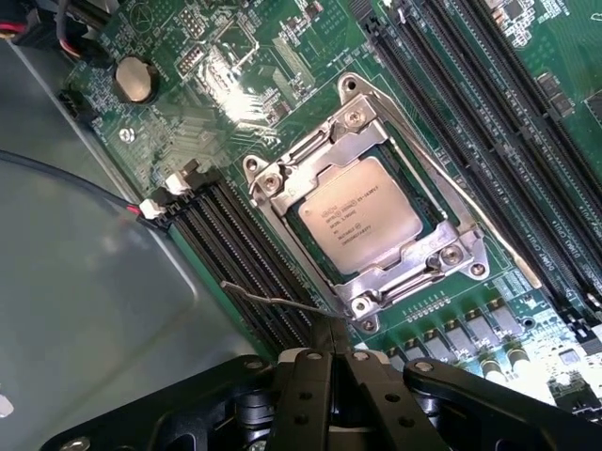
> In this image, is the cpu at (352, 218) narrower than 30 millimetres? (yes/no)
No
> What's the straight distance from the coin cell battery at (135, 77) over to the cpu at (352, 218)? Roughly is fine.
121 millimetres
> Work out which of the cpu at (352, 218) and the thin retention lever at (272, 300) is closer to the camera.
The cpu
